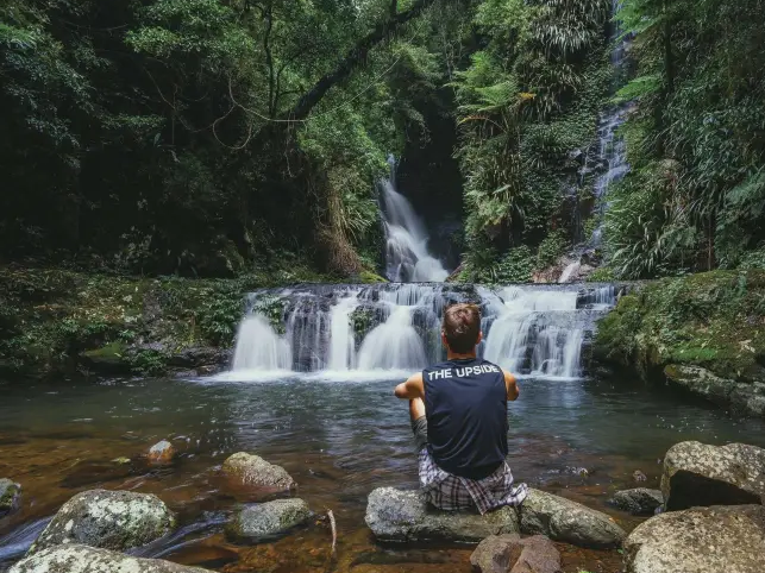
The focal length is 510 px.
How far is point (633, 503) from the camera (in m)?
3.37
